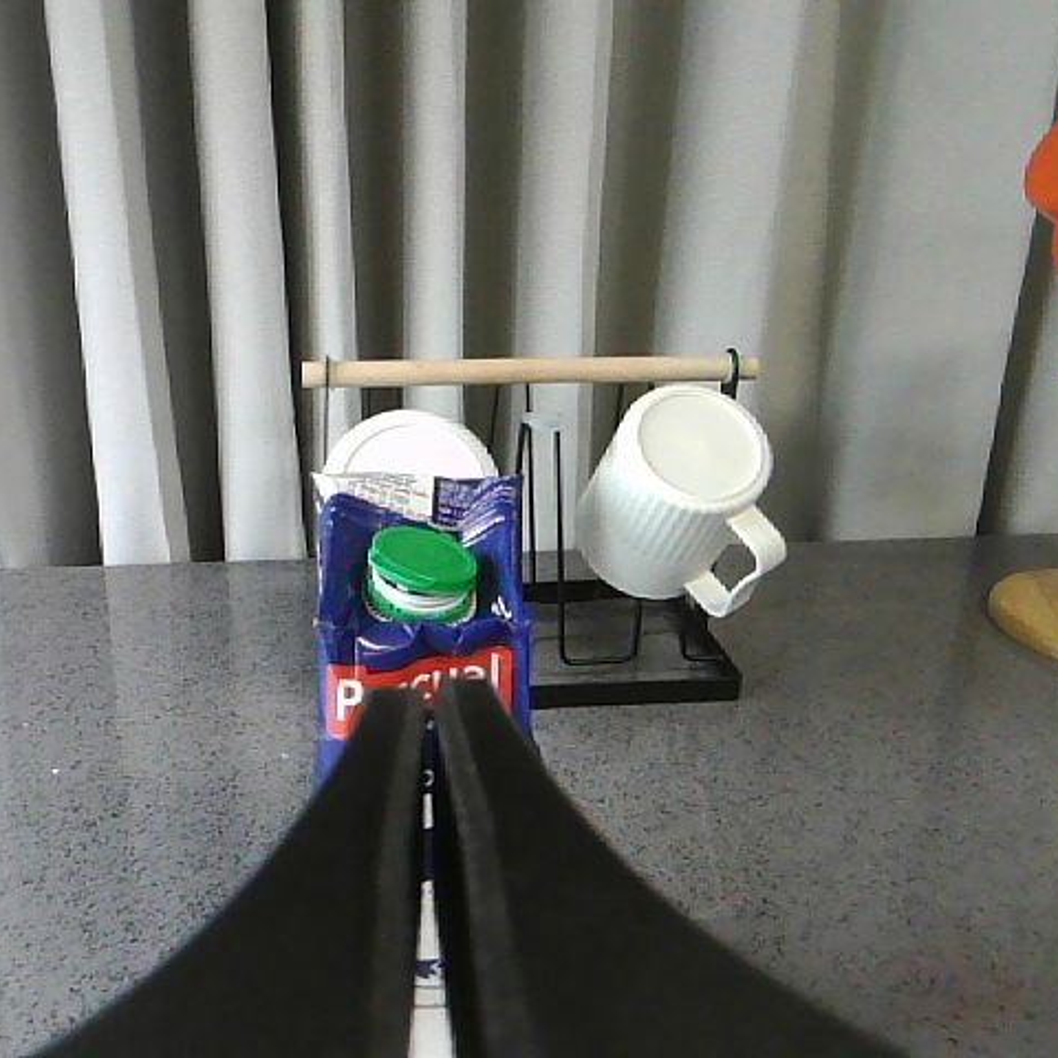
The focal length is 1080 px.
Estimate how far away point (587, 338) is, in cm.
73.3
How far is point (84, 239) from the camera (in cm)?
68.0
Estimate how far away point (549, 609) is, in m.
0.69
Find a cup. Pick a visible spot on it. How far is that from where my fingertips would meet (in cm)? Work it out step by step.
Where the fingertips would meet: pixel (447, 793), depth ≈ 11.6 cm
Cup: pixel (679, 479), depth ≈ 52.4 cm
Ahead = object depth - fingertip depth = 52.4 - 11.6 = 40.8 cm
Right of the fingertips ≈ 11.1 cm
Down from the fingertips ≈ -3.6 cm
Distance = sqrt(ahead^2 + right^2 + down^2) = sqrt(40.8^2 + 11.1^2 + (-3.6)^2) = 42.4 cm
